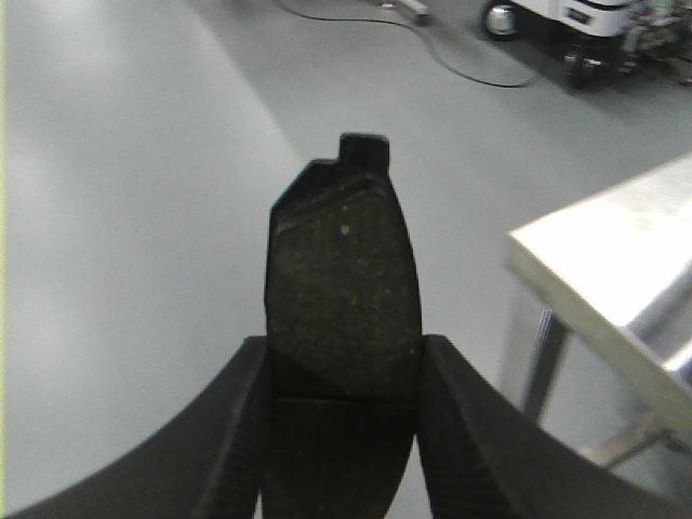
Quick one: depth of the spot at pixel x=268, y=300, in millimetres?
117mm or so.

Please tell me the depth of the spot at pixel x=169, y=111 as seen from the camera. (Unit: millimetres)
The spot at pixel x=169, y=111 sits about 2102mm away.

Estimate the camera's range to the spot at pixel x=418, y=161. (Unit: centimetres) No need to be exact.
180cm, roughly.

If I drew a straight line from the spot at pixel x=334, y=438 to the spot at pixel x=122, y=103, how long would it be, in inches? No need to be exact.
My estimate is 91in.

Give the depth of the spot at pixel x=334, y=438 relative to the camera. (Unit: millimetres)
About 121mm.

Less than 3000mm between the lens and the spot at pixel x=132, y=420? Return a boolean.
true

